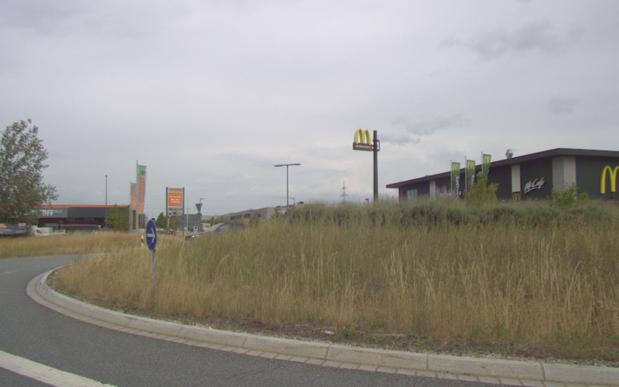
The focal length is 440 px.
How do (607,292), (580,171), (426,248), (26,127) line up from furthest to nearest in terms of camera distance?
1. (580,171)
2. (26,127)
3. (426,248)
4. (607,292)

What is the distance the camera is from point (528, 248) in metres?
8.62

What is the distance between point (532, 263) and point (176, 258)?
8469 mm

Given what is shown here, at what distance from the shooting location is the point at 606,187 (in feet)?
156

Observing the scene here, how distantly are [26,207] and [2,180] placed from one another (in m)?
2.99

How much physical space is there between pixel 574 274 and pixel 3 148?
44.6 meters

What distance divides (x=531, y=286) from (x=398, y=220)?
17.4 feet

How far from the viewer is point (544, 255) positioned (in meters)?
8.29

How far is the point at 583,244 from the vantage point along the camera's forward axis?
26.0 feet

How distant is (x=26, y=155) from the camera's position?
3973cm

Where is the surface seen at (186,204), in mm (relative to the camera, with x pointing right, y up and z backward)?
(-18620, -1620, -66871)

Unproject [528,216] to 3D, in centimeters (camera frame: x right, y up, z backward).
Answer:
(567, -60, -1124)

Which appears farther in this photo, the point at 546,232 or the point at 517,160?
the point at 517,160

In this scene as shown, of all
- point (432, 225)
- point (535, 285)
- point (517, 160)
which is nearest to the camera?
point (535, 285)

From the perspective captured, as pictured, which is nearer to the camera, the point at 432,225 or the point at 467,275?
the point at 467,275

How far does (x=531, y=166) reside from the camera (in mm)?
50521

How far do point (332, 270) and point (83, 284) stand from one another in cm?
511

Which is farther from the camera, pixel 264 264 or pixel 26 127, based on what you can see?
pixel 26 127

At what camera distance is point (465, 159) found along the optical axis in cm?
5529

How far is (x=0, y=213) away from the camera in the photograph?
4047cm

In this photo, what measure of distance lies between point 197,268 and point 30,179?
122 ft

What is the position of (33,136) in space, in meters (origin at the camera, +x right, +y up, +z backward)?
(-24.79, 4.93, -39.83)

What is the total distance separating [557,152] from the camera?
44832 mm
